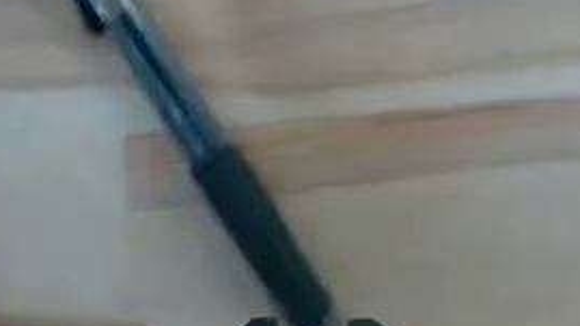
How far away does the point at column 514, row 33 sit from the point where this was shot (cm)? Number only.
13.8
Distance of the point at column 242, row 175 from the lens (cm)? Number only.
14.2
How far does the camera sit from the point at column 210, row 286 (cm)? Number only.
14.7
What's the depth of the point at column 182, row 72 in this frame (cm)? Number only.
14.5
